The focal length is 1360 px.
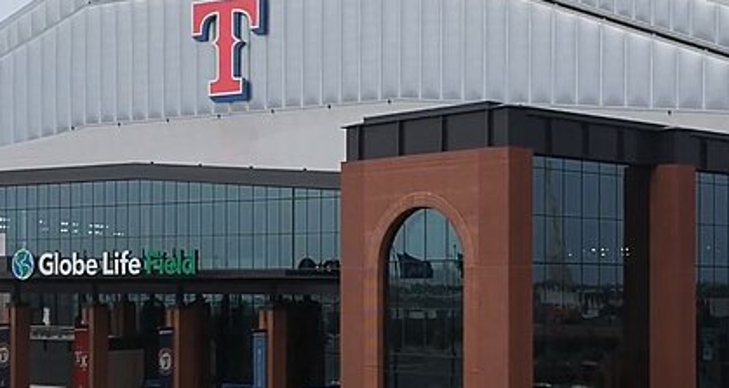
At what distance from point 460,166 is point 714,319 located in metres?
14.9

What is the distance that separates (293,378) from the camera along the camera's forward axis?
234 feet

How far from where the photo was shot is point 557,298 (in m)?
48.5

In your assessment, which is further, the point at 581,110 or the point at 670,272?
the point at 581,110

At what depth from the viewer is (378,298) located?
49.9 meters

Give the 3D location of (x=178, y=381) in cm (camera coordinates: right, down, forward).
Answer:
(-903, 911, 6530)

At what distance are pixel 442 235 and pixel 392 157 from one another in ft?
12.1

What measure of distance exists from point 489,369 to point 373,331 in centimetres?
586

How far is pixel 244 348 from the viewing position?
7435 centimetres

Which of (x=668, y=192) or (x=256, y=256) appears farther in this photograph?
(x=256, y=256)

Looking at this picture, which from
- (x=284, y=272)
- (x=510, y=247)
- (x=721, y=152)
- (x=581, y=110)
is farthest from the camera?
(x=581, y=110)

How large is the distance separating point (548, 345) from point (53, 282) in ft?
112

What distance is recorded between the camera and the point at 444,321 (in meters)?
48.2

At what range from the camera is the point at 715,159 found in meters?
54.8

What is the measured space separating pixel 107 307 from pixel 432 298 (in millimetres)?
26834

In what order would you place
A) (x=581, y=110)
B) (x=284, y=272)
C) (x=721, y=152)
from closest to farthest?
(x=721, y=152) < (x=284, y=272) < (x=581, y=110)

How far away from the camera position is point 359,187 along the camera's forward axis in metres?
50.9

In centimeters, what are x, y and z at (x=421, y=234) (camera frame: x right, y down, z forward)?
(207, 145, 4905)

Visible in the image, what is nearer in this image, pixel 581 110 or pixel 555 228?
pixel 555 228

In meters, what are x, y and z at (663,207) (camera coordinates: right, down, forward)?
(11.31, 0.54, 51.79)

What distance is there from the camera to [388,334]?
50.1 m

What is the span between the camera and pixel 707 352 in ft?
180

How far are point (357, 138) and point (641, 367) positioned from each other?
13.8m
